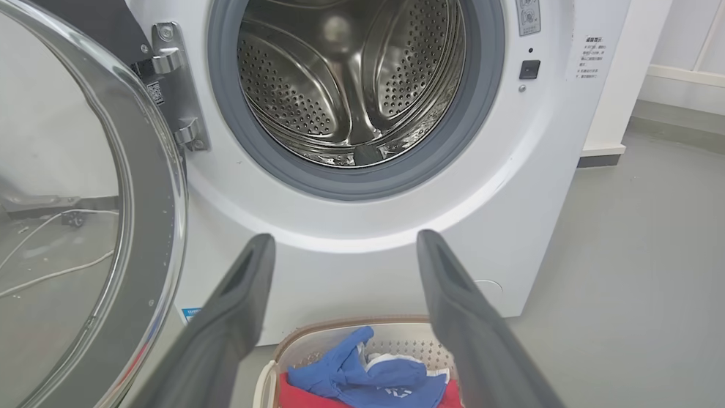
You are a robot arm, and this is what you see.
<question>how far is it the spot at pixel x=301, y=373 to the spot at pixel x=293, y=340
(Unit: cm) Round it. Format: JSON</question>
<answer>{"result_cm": 7}</answer>
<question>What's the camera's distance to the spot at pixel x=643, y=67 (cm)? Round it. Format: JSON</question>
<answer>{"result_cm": 106}</answer>
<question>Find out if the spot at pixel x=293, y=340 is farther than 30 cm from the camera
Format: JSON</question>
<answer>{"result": true}</answer>
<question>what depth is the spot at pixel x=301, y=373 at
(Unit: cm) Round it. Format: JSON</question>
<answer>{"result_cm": 44}</answer>
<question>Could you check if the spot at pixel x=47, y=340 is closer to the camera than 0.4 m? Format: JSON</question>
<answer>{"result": true}</answer>
